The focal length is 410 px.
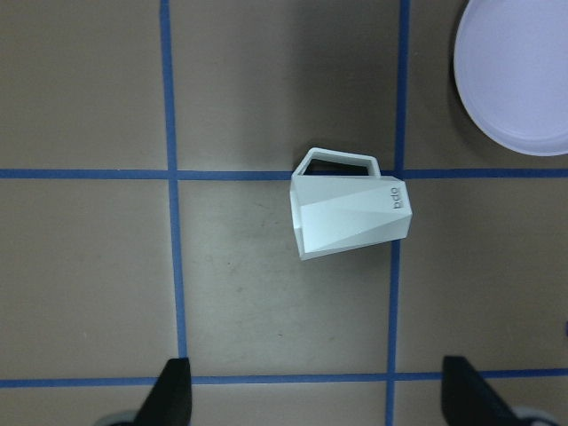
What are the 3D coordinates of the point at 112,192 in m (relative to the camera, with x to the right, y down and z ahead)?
(-0.186, -0.021, 0.435)

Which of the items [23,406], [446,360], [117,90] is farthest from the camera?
[23,406]

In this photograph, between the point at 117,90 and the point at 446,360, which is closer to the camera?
the point at 446,360

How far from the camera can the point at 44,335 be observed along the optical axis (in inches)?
17.91

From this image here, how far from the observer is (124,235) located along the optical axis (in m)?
0.444

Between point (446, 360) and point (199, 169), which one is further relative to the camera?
point (199, 169)

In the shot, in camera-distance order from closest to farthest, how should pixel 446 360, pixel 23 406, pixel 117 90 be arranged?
pixel 446 360 < pixel 117 90 < pixel 23 406

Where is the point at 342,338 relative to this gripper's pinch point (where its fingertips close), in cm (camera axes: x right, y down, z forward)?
(4.9, 8.4, 30.1)

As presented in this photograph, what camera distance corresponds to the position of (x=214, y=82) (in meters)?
0.414

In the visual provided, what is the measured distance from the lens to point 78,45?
1.333ft

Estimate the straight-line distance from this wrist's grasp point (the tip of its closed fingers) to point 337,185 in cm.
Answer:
24.0

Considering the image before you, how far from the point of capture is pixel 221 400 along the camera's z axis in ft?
1.532

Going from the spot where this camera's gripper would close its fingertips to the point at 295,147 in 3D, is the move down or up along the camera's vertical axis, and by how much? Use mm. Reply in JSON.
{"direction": "up", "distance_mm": 125}

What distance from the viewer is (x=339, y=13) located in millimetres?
413

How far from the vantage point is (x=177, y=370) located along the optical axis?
13.4 cm

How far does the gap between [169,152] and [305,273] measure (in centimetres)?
19.4

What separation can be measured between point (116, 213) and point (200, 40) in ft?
0.655

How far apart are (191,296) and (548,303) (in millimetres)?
423

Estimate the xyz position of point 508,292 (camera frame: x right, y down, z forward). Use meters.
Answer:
(0.260, 0.095, 0.483)

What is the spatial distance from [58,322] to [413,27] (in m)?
0.497

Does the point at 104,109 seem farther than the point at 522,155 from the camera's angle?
No

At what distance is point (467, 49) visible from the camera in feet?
1.401

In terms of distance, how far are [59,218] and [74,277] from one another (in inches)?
2.59

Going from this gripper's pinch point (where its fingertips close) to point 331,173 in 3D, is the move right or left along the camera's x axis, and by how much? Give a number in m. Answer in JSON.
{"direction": "right", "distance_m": 0.035}

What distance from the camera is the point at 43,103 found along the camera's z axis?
0.412 m

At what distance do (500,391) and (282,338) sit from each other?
11.01 inches

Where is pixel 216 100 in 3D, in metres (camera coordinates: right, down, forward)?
(-0.072, -0.113, 0.417)
